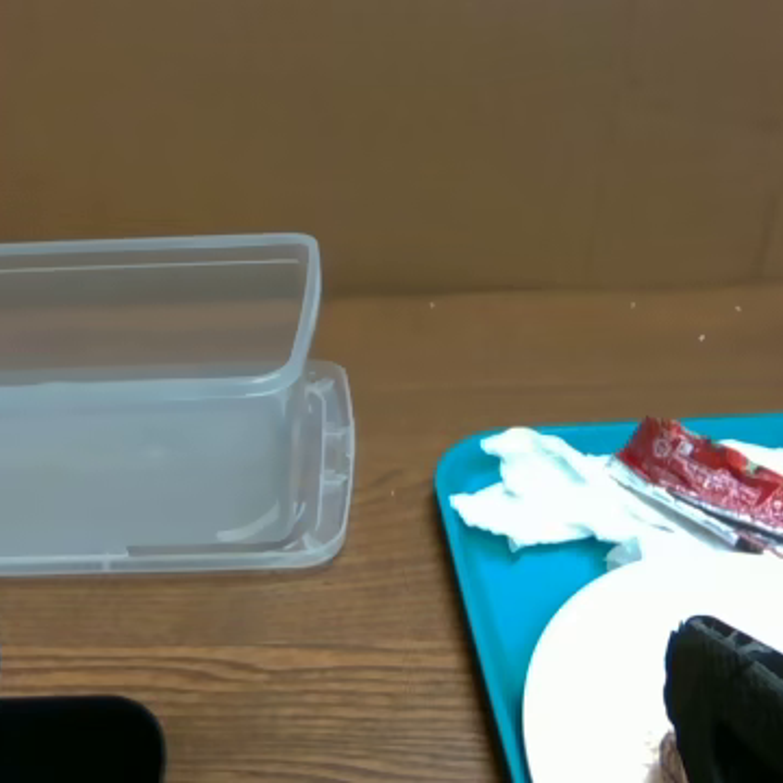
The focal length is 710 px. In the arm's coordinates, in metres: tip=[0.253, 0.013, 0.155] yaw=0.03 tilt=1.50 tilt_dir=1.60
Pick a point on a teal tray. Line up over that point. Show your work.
Teal tray: pixel (518, 586)
Where the gripper would land: below the image
Gap right in the image ~ 0.077 m
Gap up in the image ~ 0.164 m
Image right, in the arm's axes = (cos(yaw), sin(yaw)) = (cos(0.03), sin(0.03)) = (1.000, 0.030)
Image up, in the arm's axes = (-sin(yaw), cos(yaw)) = (-0.030, 1.000)
Move = gap right * image right + gap up * image up = 0.077 * (1.000, 0.030) + 0.164 * (-0.030, 1.000) = (0.072, 0.166) m
New position = tip + move = (0.253, 0.013) + (0.072, 0.166) = (0.325, 0.179) m
Distance to move = sqrt(0.072**2 + 0.166**2) = 0.181 m
Lined up to begin with (within 0.02 m)? 0.181 >= 0.02, so no
